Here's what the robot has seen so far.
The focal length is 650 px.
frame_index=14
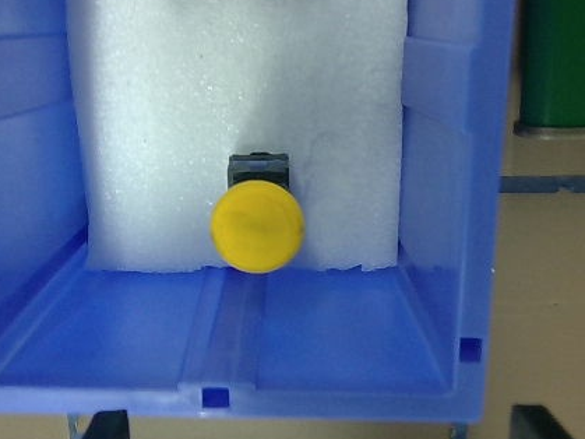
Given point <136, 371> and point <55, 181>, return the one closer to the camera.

That would be point <136, 371>.

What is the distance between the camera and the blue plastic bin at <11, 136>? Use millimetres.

It's about 261 mm away.

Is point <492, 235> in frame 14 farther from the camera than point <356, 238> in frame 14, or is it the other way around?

I think point <356, 238> in frame 14.

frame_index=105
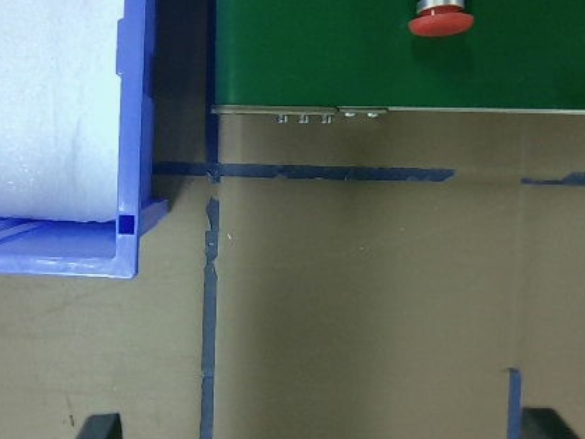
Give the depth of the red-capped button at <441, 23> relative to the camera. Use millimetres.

Roughly 392 mm from the viewpoint.

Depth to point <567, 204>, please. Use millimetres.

Close to 508 mm.

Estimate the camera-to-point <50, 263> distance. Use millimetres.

It's about 339 mm away.

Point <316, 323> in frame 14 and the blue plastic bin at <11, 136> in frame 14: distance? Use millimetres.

About 154 mm apart.

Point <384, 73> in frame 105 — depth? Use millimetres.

Roughly 413 mm from the viewpoint.

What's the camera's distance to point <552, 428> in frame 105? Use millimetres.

Somewhere near 136 mm.

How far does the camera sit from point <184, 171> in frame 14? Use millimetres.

Depth: 327 mm.

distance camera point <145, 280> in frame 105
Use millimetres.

Somewhere near 486 mm.

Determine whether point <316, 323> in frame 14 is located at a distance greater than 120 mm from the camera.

Yes

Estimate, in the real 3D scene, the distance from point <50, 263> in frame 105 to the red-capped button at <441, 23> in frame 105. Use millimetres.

roughly 266 mm

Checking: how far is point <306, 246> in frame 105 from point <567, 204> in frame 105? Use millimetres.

Around 204 mm, point to point.

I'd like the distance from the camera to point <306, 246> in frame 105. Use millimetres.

I'd estimate 493 mm.

